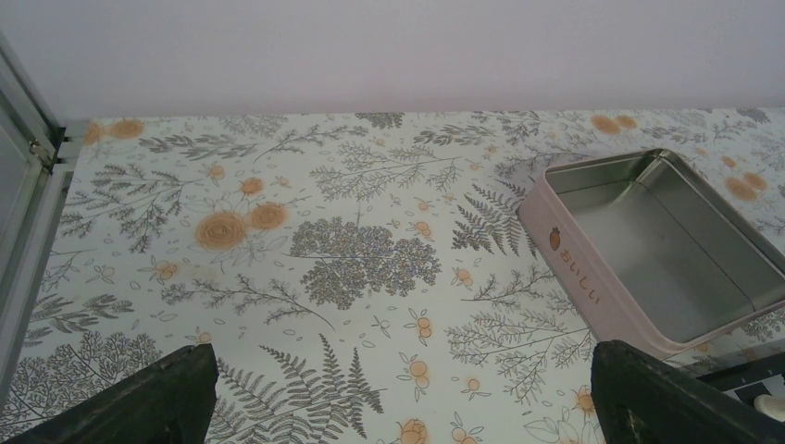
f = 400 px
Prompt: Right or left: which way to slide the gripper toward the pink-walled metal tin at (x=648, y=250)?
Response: In the photo, the pink-walled metal tin at (x=648, y=250) is found to the right of the gripper.

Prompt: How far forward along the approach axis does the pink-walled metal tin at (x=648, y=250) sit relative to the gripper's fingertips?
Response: The approach-axis offset between the TCP and the pink-walled metal tin at (x=648, y=250) is 29.1 centimetres.

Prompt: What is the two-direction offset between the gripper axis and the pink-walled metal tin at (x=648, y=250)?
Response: To line the gripper up with the pink-walled metal tin at (x=648, y=250) in its own frame, it should move 25.7 centimetres right and 12.9 centimetres down.

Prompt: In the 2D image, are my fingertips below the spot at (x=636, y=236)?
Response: Yes.

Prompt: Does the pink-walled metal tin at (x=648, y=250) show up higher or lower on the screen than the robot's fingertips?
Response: In the image, the pink-walled metal tin at (x=648, y=250) appears higher than the robot's fingertips.

